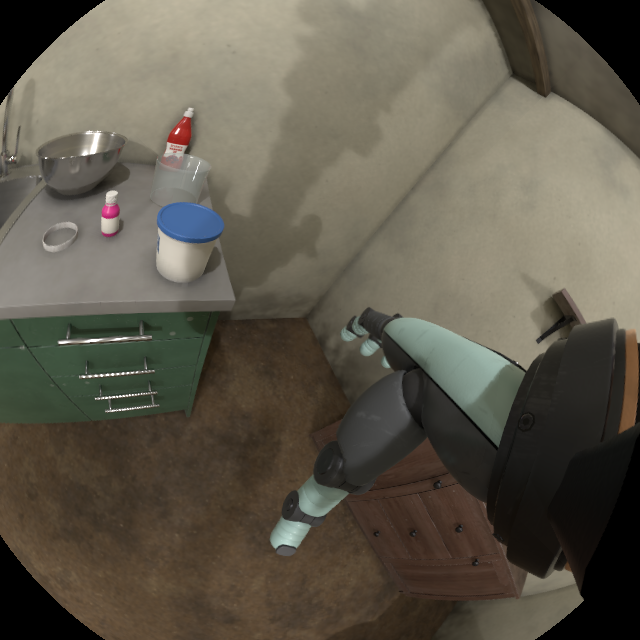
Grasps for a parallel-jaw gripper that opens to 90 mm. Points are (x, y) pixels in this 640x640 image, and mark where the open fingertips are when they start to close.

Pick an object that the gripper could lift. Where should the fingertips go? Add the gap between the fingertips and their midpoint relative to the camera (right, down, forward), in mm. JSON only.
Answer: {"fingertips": [[99, 203], [121, 215]], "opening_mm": 72, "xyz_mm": [-378, -199, 262]}

